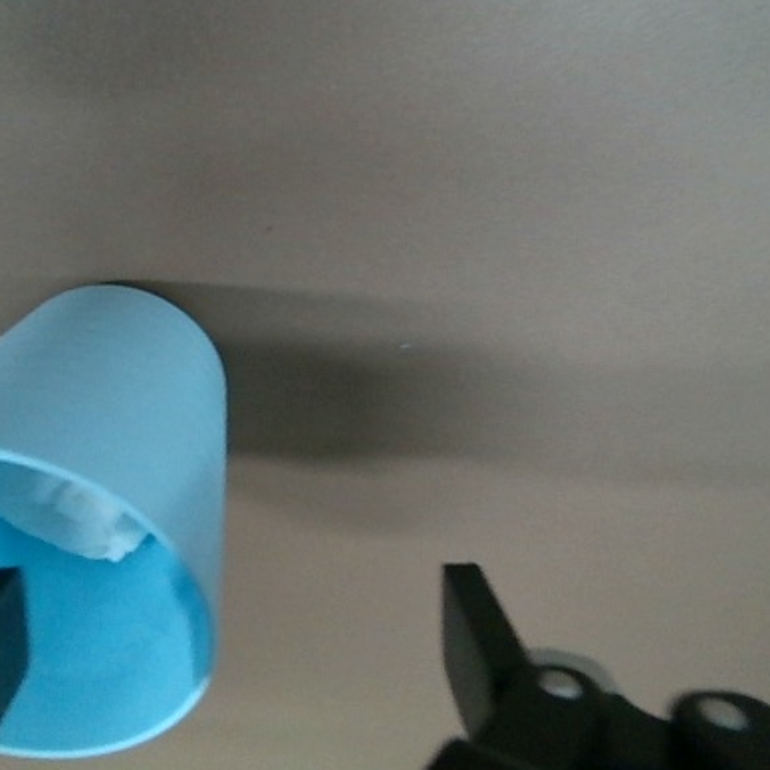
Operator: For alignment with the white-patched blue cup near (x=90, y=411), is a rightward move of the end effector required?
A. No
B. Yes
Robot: A
